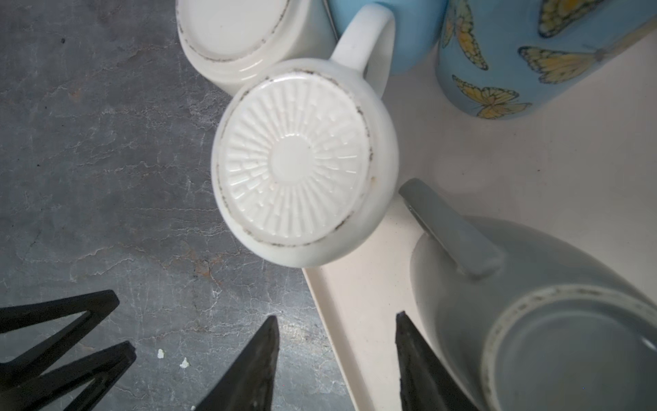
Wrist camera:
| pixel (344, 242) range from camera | 9.3 cm. |
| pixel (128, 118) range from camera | 25.2 cm. |
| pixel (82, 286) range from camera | 26.0 cm. |
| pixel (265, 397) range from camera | 8.3 cm. |
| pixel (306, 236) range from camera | 9.8 cm. |
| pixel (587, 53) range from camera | 8.6 cm. |
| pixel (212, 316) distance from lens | 21.4 cm. |
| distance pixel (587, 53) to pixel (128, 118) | 36.1 cm. |
